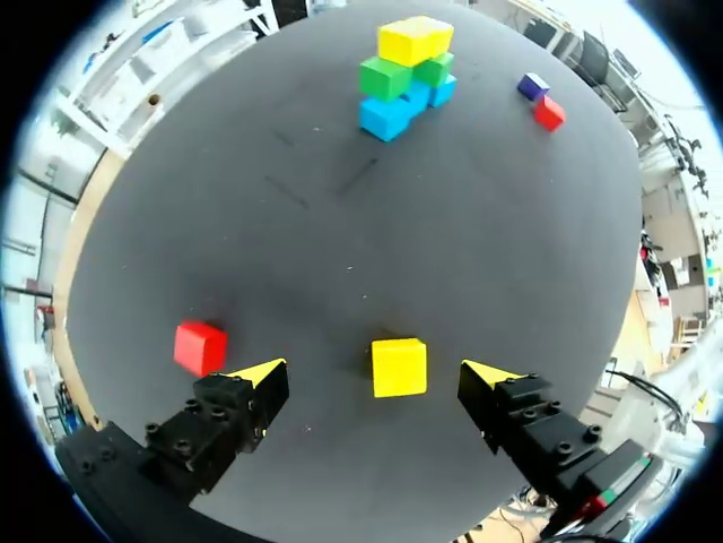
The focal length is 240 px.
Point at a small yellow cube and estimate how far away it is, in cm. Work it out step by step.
Pixel: (399, 367)
Opposite edges: (371, 369), (427, 366)
Size in pixels = √((427 - 371)² + (369 - 366)²) = 56 px
Physical size ≈ 3.1 cm
Depth = focal length × physical size / size in pixels = 240 × 3.1 / 56 = 13.3 cm
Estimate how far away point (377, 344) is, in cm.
14.5
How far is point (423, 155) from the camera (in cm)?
17.7
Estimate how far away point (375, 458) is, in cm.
14.3
